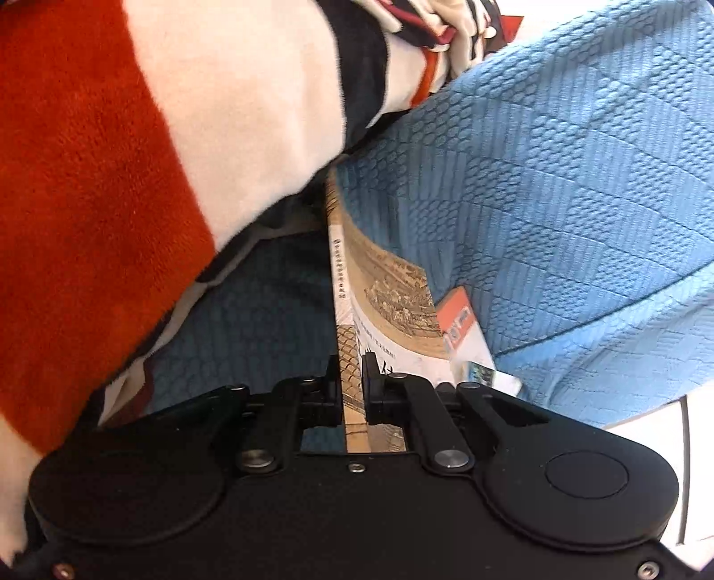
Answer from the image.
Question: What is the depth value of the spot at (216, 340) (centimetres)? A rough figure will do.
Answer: 21 cm

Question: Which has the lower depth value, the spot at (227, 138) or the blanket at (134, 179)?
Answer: The blanket at (134, 179)

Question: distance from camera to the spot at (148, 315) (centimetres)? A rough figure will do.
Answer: 8 cm

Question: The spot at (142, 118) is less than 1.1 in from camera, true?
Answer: Nope

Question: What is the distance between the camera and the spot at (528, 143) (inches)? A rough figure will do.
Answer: 12 in

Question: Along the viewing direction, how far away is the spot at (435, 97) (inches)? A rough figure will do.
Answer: 12 in

